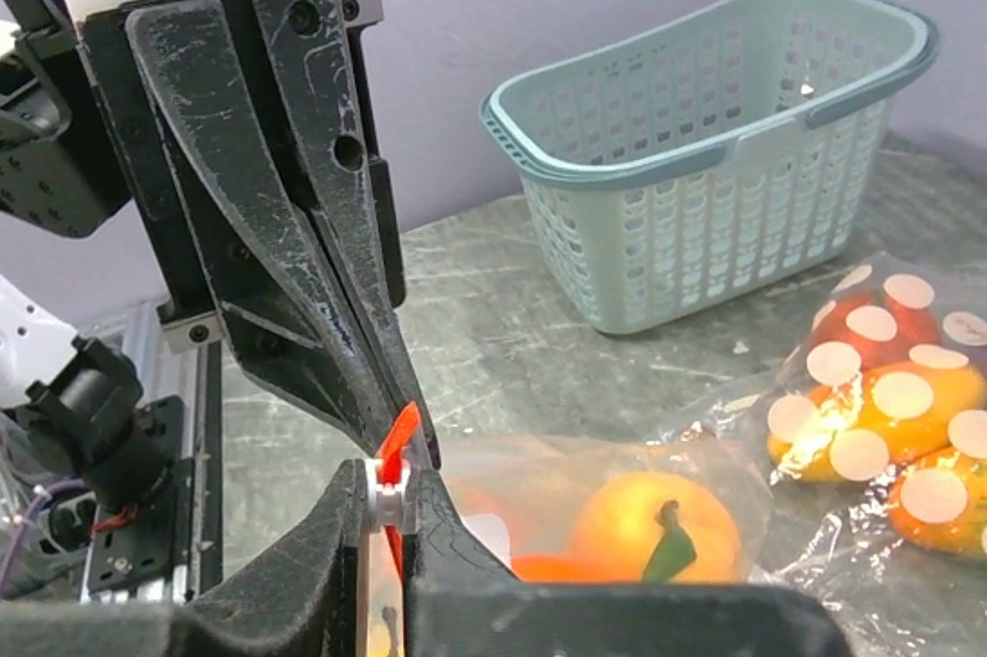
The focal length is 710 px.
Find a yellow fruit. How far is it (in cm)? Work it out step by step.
Location: (881, 420)
Edge pixels: (864, 374), (891, 462)
Apparent size = sqrt((891 - 864)**2 + (462 - 374)**2) = 92 px
Real size ~ 5.3 cm
Depth = focal length * real size / apparent size = 710 * 5.3 / 92 = 40.9 cm
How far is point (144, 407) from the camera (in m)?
0.666
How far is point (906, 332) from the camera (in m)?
0.433
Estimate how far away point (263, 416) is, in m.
0.640
